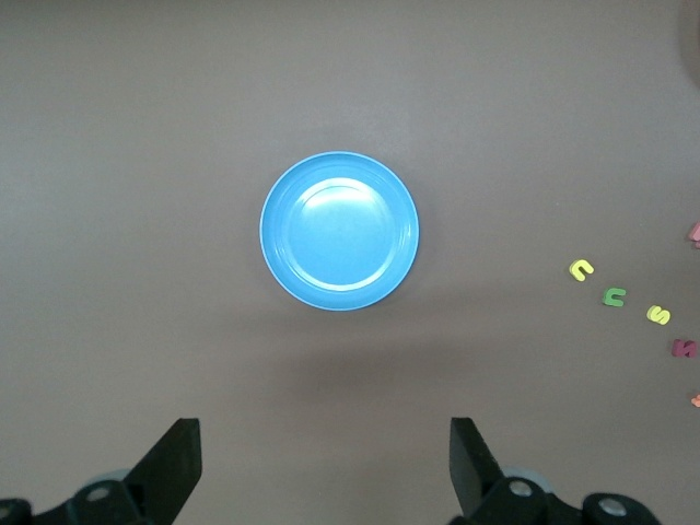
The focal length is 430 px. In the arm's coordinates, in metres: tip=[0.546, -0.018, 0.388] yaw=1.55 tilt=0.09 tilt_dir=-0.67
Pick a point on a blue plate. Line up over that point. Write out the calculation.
Blue plate: pixel (339, 221)
Going straight down, the gripper lands at: (361, 268)
Offset right in the image ≈ -0.026 m
Offset up in the image ≈ 0.061 m
Image right, in the arm's axes = (cos(yaw), sin(yaw)) = (cos(1.55), sin(1.55)) = (0.021, 1.000)
Image up, in the arm's axes = (-sin(yaw), cos(yaw)) = (-1.000, 0.021)
Move = offset right × image right + offset up × image up = -0.026 × (0.021, 1.000) + 0.061 × (-1.000, 0.021) = (-0.062, -0.025) m
Goal = tip + move = (0.546, -0.018) + (-0.062, -0.025) = (0.484, -0.043) m
Distance to move = √((-0.062)² + (-0.025)²) = 0.067 m
Lined up before moving (within 0.02 m)? 0.067 ≥ 0.02, so no
